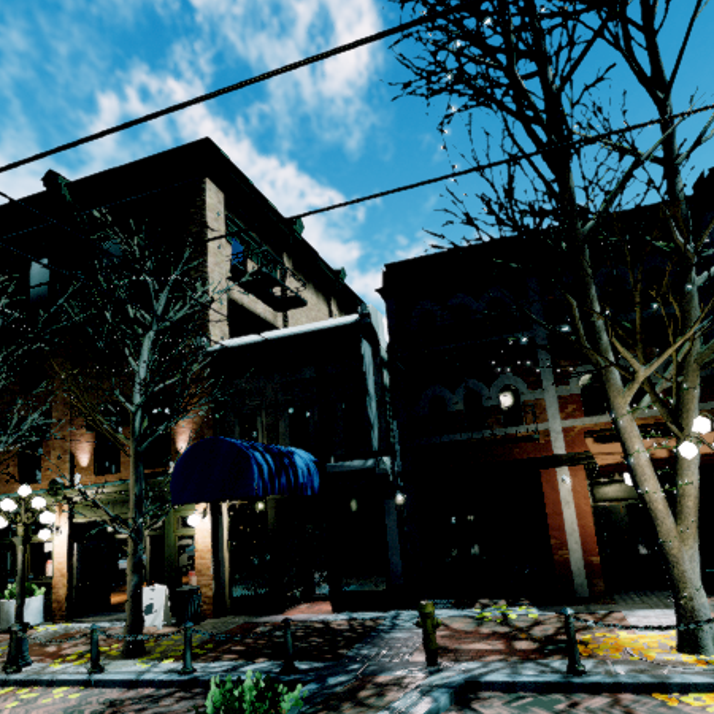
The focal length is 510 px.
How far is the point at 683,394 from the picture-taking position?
815cm

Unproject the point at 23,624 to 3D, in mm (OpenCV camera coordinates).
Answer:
(-6880, 5587, 10365)

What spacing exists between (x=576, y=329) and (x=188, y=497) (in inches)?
310

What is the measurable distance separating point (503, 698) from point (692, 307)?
22.9 ft

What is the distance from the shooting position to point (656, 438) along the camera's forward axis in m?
11.3

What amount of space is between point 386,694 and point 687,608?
15.3ft

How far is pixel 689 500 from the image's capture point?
24.8 ft

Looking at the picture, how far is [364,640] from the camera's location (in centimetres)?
953

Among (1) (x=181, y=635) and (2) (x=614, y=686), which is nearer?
(2) (x=614, y=686)

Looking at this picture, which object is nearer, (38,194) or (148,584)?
(148,584)

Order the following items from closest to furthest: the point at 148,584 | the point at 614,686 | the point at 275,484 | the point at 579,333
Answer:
the point at 614,686 → the point at 579,333 → the point at 275,484 → the point at 148,584

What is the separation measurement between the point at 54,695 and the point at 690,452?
11164 mm

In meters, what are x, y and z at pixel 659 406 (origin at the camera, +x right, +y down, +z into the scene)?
(4.90, 0.85, 7.93)

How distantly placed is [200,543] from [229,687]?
8.98m

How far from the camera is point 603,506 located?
12050 millimetres

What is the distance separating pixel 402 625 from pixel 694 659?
5.51 meters

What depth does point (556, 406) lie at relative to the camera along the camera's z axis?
12723mm

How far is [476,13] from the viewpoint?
764cm

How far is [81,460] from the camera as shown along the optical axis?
1594 cm

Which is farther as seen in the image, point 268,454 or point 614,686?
point 268,454

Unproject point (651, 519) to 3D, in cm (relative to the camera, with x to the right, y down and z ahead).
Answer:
(463, 259, 755)

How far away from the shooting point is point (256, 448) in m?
10.5

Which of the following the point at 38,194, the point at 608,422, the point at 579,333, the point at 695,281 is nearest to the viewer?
the point at 579,333
